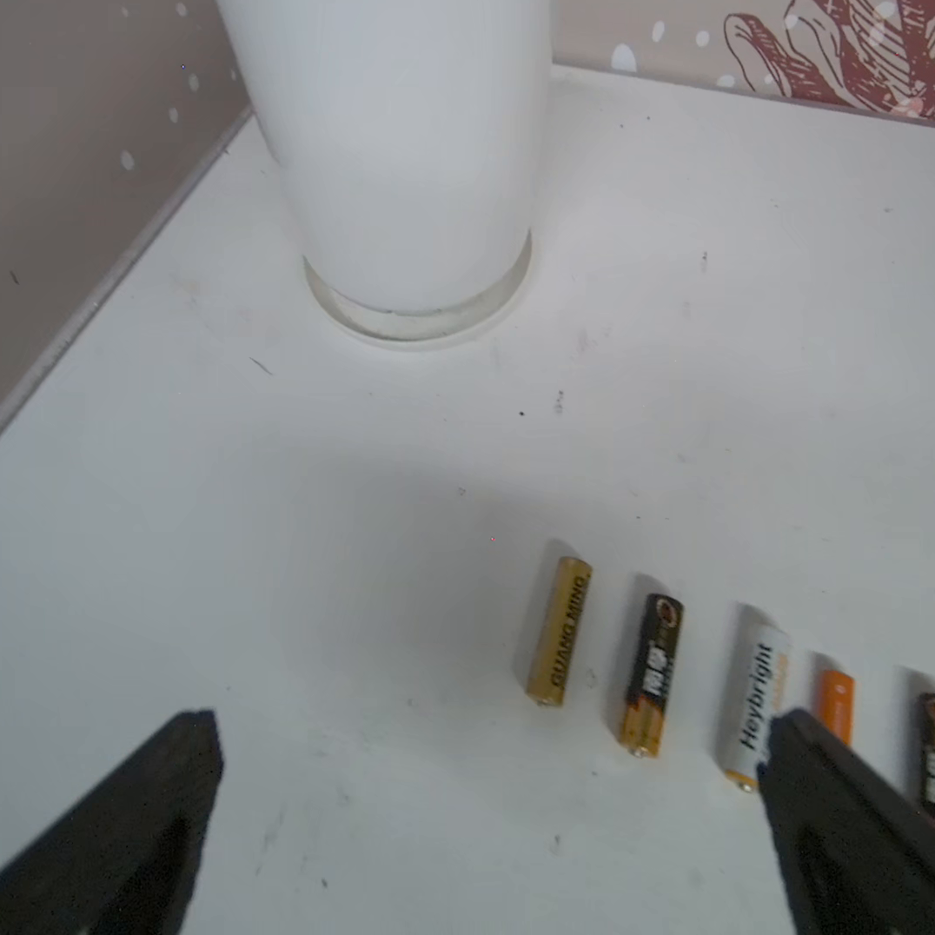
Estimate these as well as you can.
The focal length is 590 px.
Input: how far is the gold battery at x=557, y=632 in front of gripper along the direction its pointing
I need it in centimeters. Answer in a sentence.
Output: Moving straight along its axis, the tool tip reaches the level of the gold battery at x=557, y=632 after 9.0 cm.
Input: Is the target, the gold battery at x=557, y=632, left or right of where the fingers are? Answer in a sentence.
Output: In the photo, the gold battery at x=557, y=632 is found to the right of the gripper.
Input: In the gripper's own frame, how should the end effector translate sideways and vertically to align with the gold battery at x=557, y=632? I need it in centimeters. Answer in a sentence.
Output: To center the gold battery at x=557, y=632 on the tool axis, the gripper moves 2.2 cm right and 7.5 cm down.
